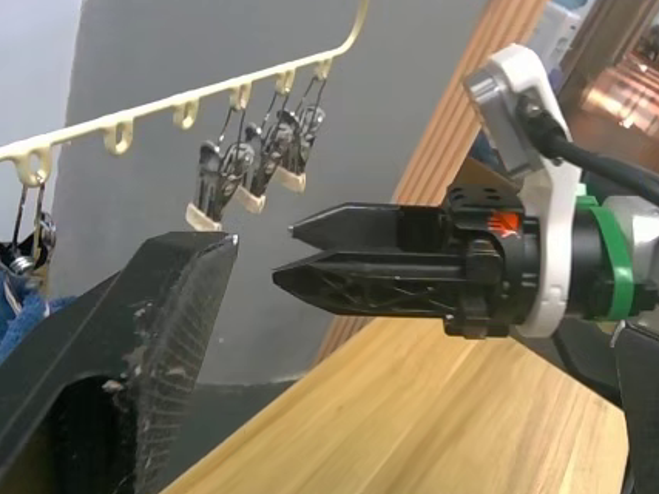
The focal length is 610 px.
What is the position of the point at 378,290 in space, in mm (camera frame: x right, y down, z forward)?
(19, 17, 234)

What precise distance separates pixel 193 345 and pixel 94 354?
0.017 m

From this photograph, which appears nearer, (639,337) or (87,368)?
(87,368)

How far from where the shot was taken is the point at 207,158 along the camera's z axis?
23.7 cm

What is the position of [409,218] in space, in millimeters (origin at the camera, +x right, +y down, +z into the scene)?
(36, -12, 268)

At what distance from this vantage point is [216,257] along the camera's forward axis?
0.091 m

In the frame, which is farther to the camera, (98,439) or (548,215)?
(548,215)

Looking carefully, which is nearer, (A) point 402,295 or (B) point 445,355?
(A) point 402,295

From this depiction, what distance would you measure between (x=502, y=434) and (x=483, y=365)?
0.101m

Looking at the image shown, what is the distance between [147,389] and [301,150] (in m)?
0.191

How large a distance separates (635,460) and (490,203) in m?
0.163

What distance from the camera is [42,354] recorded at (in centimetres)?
6.6

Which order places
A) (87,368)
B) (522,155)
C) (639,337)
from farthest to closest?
1. (522,155)
2. (639,337)
3. (87,368)

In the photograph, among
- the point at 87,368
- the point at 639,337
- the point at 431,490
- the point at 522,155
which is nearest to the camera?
the point at 87,368

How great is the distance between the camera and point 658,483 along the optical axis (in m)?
0.080

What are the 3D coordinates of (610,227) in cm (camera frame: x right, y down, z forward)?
(11.3, -0.8, 23.5)

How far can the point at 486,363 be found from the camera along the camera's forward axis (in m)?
0.620

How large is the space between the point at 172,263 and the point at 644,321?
0.738ft

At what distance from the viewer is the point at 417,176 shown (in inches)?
24.72

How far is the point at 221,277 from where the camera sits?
0.310 feet

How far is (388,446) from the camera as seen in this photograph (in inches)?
19.75

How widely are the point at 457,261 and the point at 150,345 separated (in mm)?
180

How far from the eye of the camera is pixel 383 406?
54.3 centimetres
